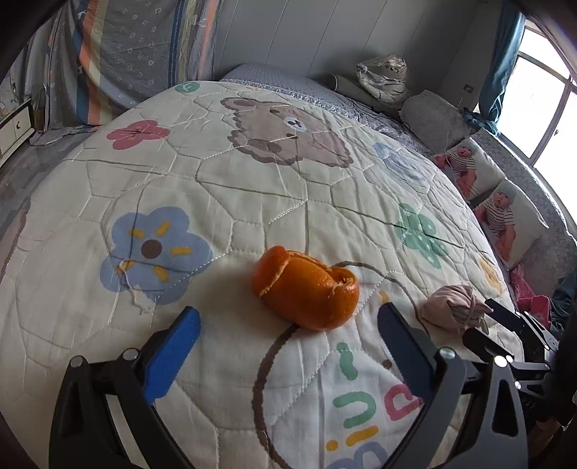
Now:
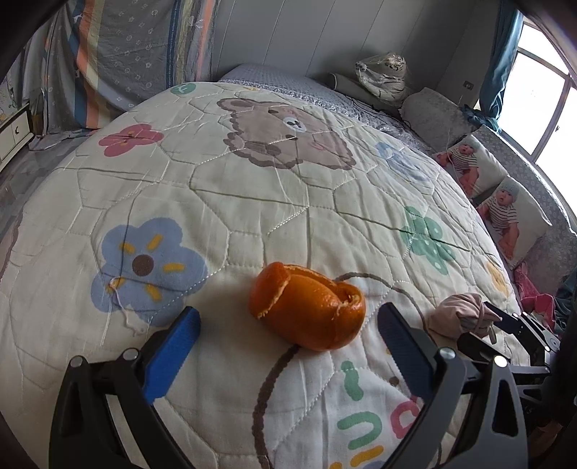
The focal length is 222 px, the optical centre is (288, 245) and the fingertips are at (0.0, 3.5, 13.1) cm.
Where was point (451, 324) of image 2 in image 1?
[442, 314]
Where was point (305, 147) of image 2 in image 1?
[305, 145]
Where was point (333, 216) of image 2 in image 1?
[330, 210]
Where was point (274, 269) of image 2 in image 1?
[275, 251]
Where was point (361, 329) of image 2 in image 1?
[356, 313]
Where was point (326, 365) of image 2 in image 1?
[322, 345]
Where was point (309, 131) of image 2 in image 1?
[308, 130]
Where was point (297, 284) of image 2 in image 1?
[296, 265]
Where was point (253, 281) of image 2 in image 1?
[255, 265]
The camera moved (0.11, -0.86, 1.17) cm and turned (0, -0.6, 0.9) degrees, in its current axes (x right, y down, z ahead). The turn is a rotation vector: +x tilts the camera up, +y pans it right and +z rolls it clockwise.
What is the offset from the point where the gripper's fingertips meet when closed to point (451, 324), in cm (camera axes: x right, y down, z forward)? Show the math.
Match in image 1: (442, 314)
Lens distortion: too large to triangulate
Depth ≈ 13.5 cm
Right of the camera ≈ 13.1 cm
Down from the camera ≈ 6.4 cm
Offset = (right, down, depth) - fingertips = (13.1, 6.4, 13.5) - (0.0, 3.5, 13.1) = (13.1, 2.9, 0.4) cm
Would the fingertips close on that exact spot? no
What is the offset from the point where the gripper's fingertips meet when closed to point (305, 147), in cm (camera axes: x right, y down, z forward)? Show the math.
Match in image 1: (305, 145)
Lens distortion: small
Without the rotation = (305, 145) rotated by (0, 0.6, -0.9) degrees = (306, 145)
Shift in y = 145 - 147 = -2 px, too small to triangulate
Depth ≈ 26.2 cm
Right of the camera ≈ 2.2 cm
Down from the camera ≈ -12.4 cm
Offset = (right, down, depth) - fingertips = (2.2, -12.4, 26.2) - (0.0, 3.5, 13.1) = (2.2, -15.9, 13.1) cm
Would the fingertips close on that exact spot? no
